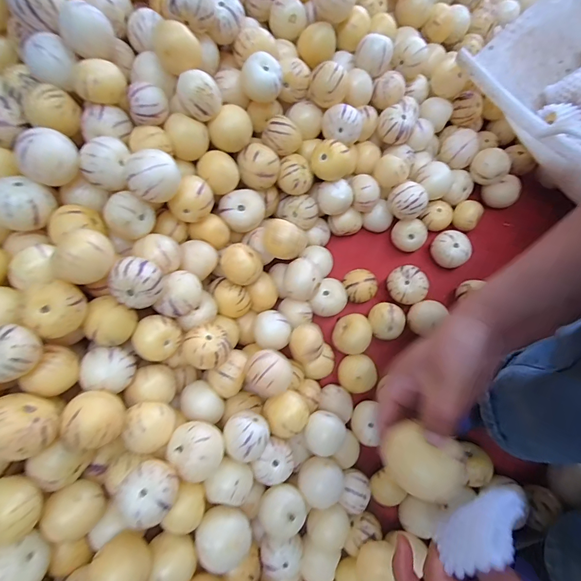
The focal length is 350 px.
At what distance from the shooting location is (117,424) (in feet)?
1.04

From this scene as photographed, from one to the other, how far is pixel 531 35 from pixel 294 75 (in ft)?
1.31

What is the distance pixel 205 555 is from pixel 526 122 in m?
0.60

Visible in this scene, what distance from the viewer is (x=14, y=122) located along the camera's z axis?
0.36 meters

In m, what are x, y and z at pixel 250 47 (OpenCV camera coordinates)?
(-0.049, -0.295, 0.430)

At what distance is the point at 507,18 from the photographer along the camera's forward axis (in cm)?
59.0

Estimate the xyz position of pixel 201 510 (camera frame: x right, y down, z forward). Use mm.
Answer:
(-87, 216, 347)

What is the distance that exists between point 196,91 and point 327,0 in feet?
0.74

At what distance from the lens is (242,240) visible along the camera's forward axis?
18.78 inches

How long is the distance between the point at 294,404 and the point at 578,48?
0.70m

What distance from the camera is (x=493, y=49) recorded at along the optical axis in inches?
20.69

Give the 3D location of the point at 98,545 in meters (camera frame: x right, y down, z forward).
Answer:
(-0.184, 0.243, 0.338)

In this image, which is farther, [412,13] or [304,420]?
[412,13]

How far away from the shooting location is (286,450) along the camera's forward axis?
0.40m

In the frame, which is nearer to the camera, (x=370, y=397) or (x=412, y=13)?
(x=370, y=397)

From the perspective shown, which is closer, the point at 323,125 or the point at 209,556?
the point at 209,556

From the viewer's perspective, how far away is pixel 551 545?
33.7 cm

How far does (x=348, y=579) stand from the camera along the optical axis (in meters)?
0.40

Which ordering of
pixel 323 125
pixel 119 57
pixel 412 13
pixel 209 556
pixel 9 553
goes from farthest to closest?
1. pixel 412 13
2. pixel 323 125
3. pixel 119 57
4. pixel 209 556
5. pixel 9 553

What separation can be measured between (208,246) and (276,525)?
1.039 ft

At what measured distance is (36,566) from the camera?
0.980 ft

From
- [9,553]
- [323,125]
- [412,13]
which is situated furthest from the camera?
[412,13]

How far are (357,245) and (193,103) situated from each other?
0.958ft
